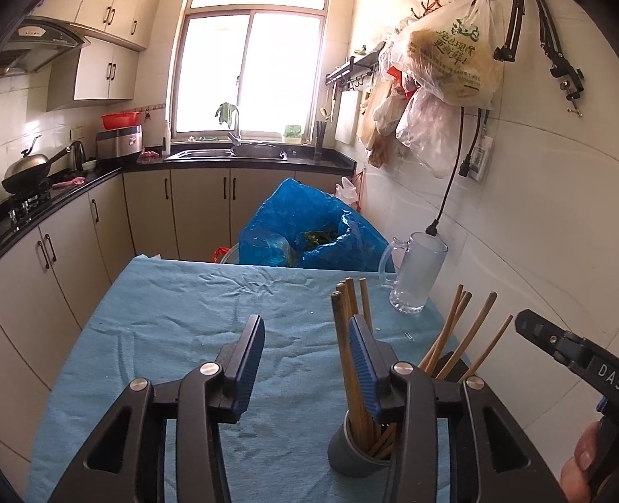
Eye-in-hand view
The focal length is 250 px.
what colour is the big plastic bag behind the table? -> It's bright blue.
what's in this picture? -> A kitchen with a cloth-covered table holding a cup of wooden sticks and a clear mug, with cabinets, a sink and a window behind, and black gripper jaws in the foreground.
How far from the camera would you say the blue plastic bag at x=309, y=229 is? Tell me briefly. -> Around 82.0 cm.
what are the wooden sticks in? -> They're standing in a grey cup on the table.
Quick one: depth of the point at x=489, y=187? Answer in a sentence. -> It's roughly 45.4 cm from the lens.
